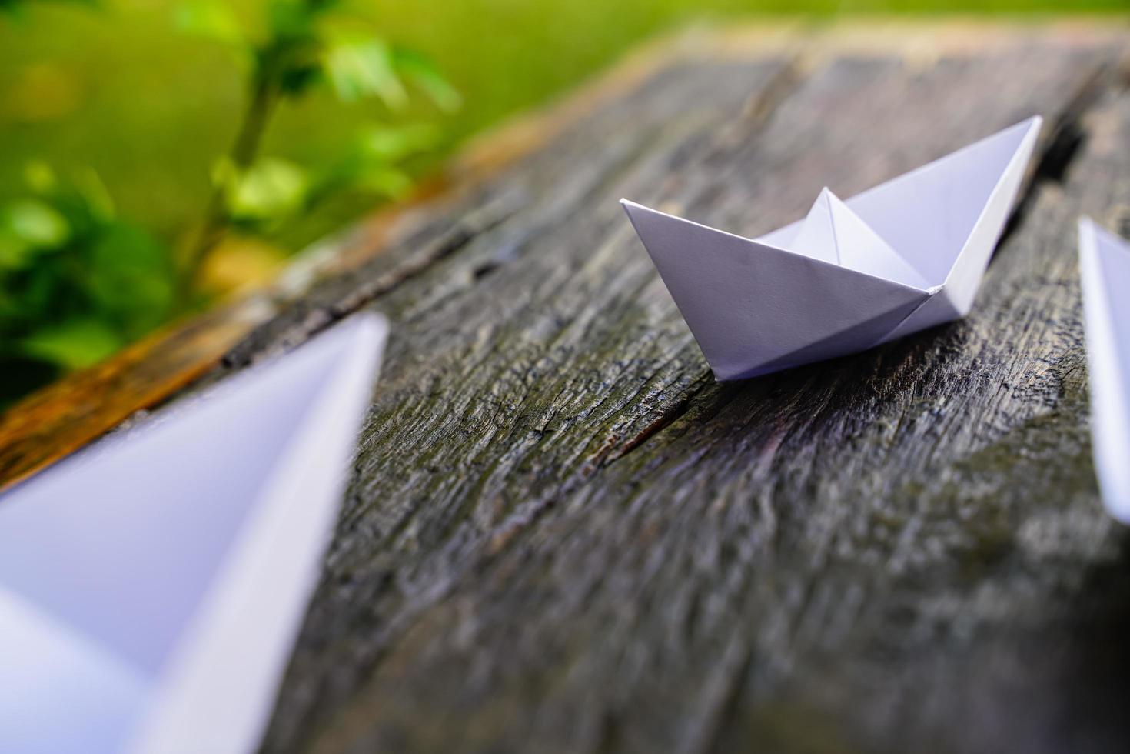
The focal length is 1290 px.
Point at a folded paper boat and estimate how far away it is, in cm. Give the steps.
Location: (841, 262)
Opposite edges: (685, 313), (1010, 205)
Size in the image = √((1010 - 685)² + (313 - 205)²) = 342 px
Actual size ≈ 9.5 cm
Distance = focal length · actual size / size in the image = 1290 · 9.5 / 342 = 35.8 cm
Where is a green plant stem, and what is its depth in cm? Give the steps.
Location: (240, 163)
Opposite edges: (180, 305), (270, 77)
Size in the image = √((270 - 180)² + (305 - 77)²) = 245 px
Actual size ≈ 12.0 cm
Distance = focal length · actual size / size in the image = 1290 · 12.0 / 245 = 63.2 cm
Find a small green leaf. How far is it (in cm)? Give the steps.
Location: (72, 342)
Opposite edges: (19, 346), (121, 340)
Size in the image = √((121 - 19)² + (346 - 340)²) = 102 px
Actual size ≈ 4.4 cm
Distance = focal length · actual size / size in the image = 1290 · 4.4 / 102 = 55.6 cm
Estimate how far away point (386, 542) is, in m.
0.320
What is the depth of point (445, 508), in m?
0.328
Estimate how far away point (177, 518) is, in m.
0.306
